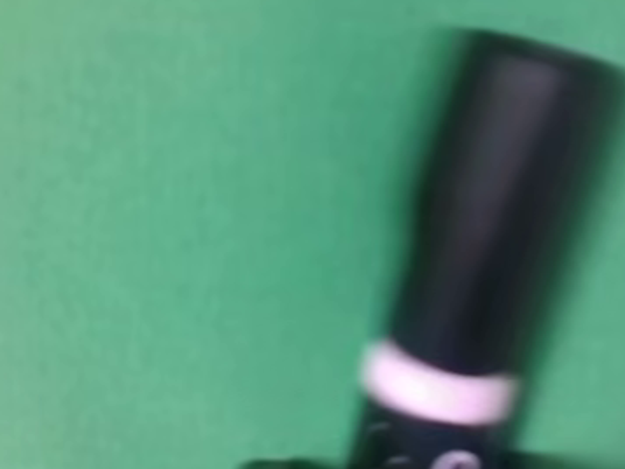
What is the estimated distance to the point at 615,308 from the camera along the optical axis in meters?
0.122

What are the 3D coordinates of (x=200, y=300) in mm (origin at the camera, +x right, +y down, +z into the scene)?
(-13, 8, 123)

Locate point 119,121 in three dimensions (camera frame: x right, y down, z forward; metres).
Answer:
(-0.021, -0.013, 0.118)

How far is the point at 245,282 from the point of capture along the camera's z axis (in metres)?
0.122

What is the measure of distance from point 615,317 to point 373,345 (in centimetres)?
2.8

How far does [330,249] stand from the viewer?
0.121m

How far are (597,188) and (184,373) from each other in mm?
53

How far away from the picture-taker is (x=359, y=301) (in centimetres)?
12.3

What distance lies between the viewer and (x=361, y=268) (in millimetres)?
121

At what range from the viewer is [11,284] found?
123 mm

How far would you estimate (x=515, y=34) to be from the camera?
114 mm

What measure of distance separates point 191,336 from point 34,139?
0.029 metres

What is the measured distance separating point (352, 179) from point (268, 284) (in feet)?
0.052

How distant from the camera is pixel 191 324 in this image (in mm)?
124

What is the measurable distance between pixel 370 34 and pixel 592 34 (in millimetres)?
24

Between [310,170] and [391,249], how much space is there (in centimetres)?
1.3

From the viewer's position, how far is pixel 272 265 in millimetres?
122

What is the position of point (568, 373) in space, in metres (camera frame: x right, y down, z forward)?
(0.030, 0.016, 0.124)
